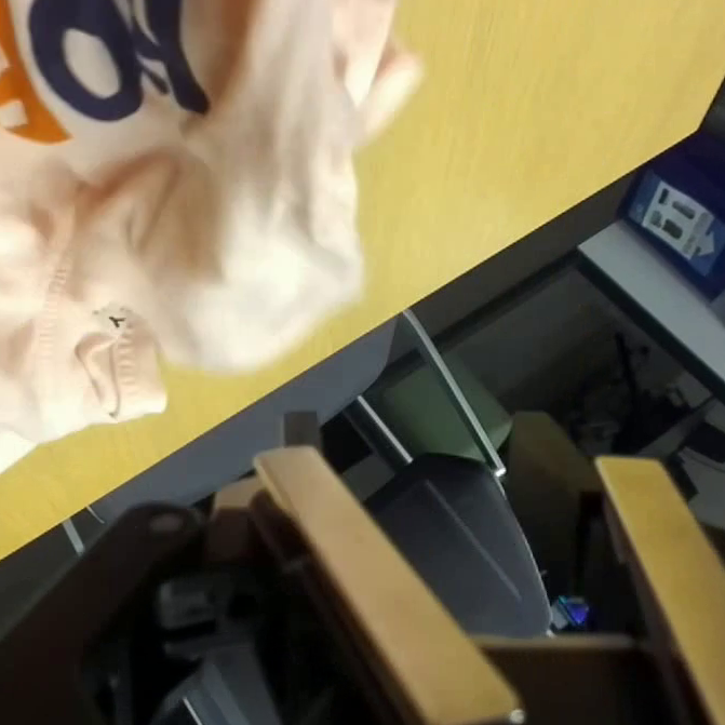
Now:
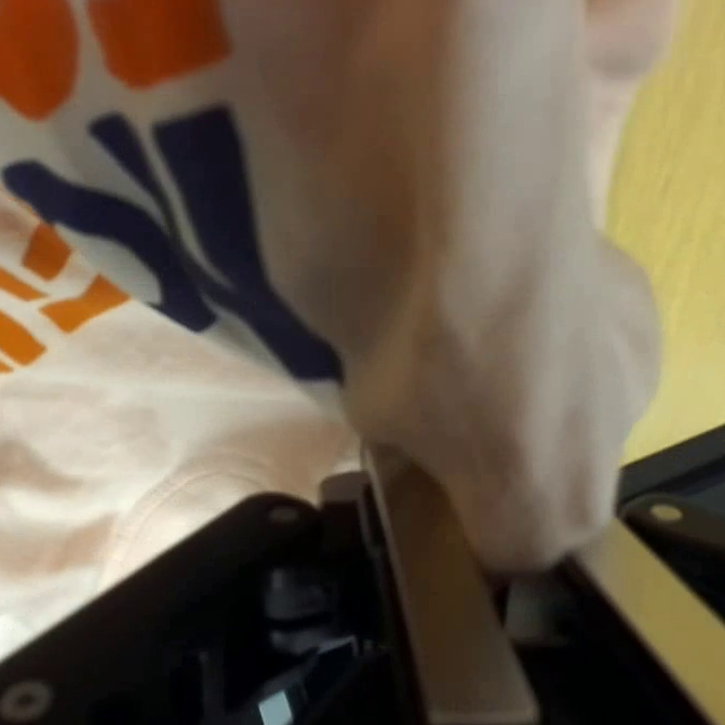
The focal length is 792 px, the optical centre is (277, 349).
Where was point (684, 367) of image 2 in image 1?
[516, 188]
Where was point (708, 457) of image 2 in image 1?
[495, 293]
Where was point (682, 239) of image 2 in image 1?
[518, 97]
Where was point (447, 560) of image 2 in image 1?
on the gripper
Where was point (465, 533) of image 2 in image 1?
on the gripper
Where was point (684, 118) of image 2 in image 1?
[523, 18]
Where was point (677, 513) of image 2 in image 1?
on the gripper
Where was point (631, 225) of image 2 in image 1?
[491, 90]
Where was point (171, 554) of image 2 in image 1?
on the gripper
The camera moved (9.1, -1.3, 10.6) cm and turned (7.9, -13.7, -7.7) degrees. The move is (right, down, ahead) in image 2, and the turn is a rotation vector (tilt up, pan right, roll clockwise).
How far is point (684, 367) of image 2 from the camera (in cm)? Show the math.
In image 1: (516, 188)
Lens distortion: small
With the camera's turn undone = (516, 188) rotated by (-7.9, 13.7, 7.7) degrees = (752, 338)
Shift in x = 752 − 684 = 68 px
Pixels from centre = 752 − 277 = 475 px
Depth = (focal length × move right − pixels from centre × move ahead) ÷ shift = (792 × 9.1 − 475 × 10.6) ÷ 68 = (7207.2 − 5035) ÷ 68 = 2172.2 ÷ 68 = 31.9 cm
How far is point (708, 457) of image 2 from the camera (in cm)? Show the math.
In image 1: (495, 293)
Lens distortion: small
With the camera's turn undone = (495, 293) rotated by (-7.9, 13.7, 7.7) degrees = (717, 449)
Shift in x = 717 − 708 = 9 px, too small to triangulate
Estimated depth ≈ 286.9 cm
